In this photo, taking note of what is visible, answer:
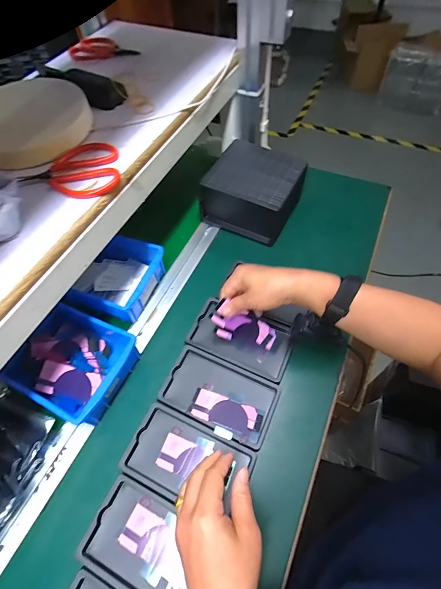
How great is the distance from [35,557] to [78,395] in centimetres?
18.7

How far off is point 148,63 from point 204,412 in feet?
1.862

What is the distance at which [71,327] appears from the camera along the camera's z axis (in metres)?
0.513

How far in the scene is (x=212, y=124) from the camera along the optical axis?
2.349ft

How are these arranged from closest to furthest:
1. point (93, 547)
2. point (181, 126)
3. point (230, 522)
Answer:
point (230, 522)
point (93, 547)
point (181, 126)

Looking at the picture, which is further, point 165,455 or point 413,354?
point 165,455

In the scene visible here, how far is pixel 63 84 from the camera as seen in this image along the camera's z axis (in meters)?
0.422

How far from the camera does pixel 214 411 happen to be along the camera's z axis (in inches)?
17.06

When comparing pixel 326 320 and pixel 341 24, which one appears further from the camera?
pixel 341 24

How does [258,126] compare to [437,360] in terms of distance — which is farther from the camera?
[258,126]

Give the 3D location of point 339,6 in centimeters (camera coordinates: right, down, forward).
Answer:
(80.2, -194.4, 208.6)

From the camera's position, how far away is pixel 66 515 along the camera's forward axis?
398 millimetres

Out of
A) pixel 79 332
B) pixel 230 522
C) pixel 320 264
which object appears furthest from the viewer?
pixel 320 264

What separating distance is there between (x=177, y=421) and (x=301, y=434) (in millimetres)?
176

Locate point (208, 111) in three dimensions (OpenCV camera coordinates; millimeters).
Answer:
(-21, -300, 508)

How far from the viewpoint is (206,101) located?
49.1cm

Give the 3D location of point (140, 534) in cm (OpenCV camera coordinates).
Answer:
(-9.6, 28.7, 36.9)

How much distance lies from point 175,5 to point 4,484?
2482mm

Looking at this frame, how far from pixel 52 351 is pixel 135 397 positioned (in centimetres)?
14.6

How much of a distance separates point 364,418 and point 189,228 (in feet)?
2.220

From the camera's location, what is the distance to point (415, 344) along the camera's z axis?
372 millimetres

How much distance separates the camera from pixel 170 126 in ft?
1.410

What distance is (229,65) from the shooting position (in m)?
0.510
